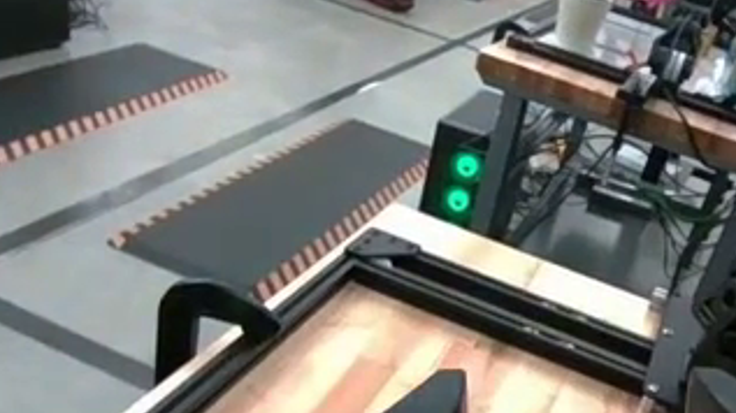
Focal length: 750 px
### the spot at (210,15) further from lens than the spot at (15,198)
Yes.

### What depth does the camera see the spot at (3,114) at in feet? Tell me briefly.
Somewhere near 10 ft.

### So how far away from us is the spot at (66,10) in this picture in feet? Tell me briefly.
12 ft, roughly.

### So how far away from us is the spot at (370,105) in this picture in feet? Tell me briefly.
Maybe 12 ft.

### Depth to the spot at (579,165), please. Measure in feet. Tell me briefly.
I'd say 9 ft.

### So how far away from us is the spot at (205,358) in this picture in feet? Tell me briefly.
Looks like 2 ft.

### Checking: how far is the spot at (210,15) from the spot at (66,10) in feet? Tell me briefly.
Straight line: 3 ft.

